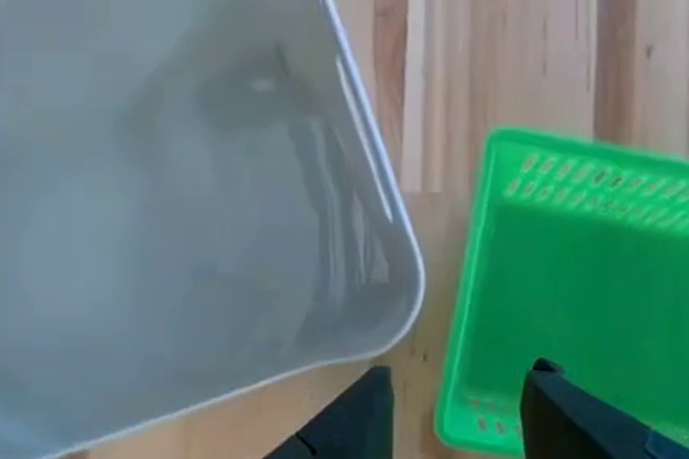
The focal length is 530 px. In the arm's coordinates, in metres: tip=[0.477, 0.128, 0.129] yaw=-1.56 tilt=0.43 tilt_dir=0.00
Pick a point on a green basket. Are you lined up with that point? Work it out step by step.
Green basket: at (679, 276)
Where the gripper would land: (431, 359)
Gap right in the picture: about 0.115 m
Gap up in the picture: about 0.038 m
Picture right, in the arm's axes = (cos(yaw), sin(yaw)) = (cos(-1.56), sin(-1.56)) = (0.011, -1.000)
Picture up, in the arm's axes = (-sin(yaw), cos(yaw)) = (1.000, 0.011)
Move = gap right * picture right + gap up * picture up = 0.115 * (0.011, -1.000) + 0.038 * (1.000, 0.011) = (0.039, -0.115) m
Target = tip + move = (0.477, 0.128) + (0.039, -0.115) = (0.516, 0.013) m
Length of the move = sqrt(0.039^2 + (-0.115)^2) = 0.121 m
Lined up (within 0.02 m)? 0.121 >= 0.02, so no
